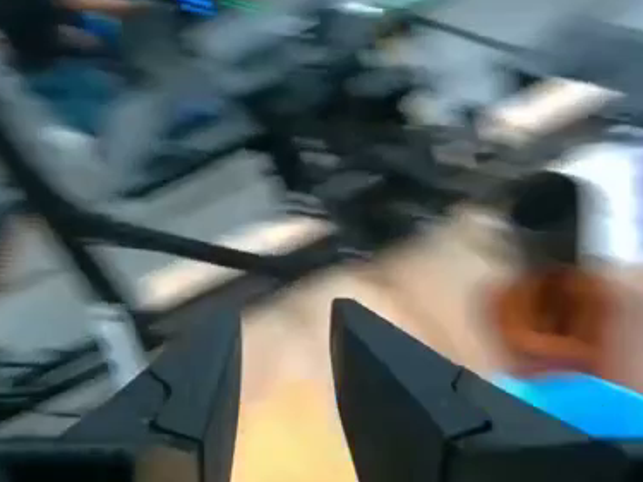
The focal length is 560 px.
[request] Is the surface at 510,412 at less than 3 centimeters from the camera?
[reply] No.
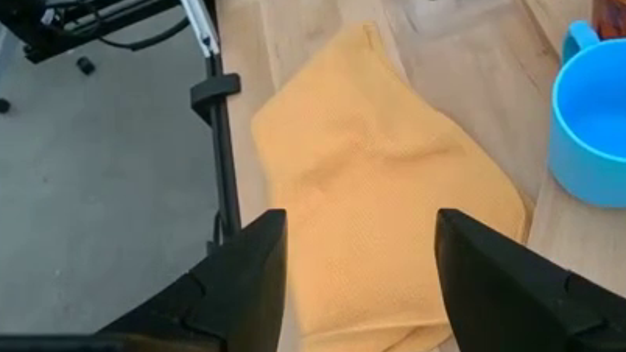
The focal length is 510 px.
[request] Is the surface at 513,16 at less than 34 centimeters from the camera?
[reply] No.
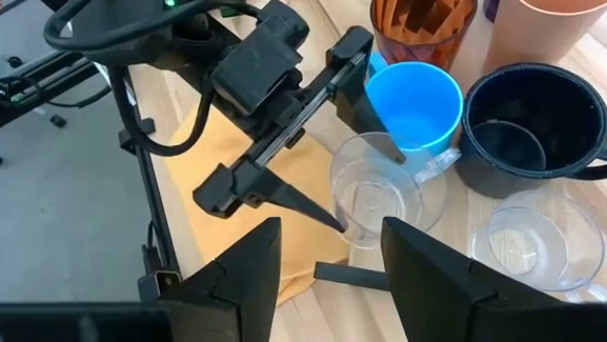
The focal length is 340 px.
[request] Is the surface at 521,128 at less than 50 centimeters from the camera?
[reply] Yes.
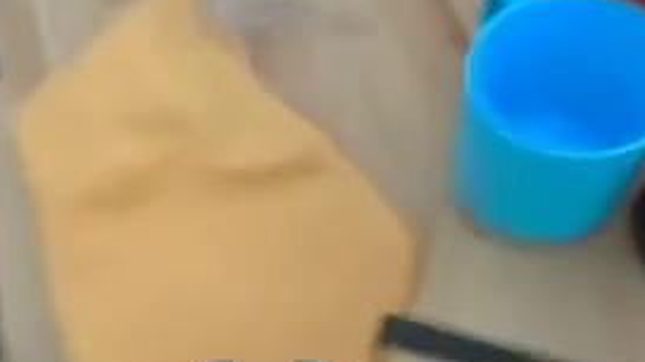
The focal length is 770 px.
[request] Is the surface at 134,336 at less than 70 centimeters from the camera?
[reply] Yes.
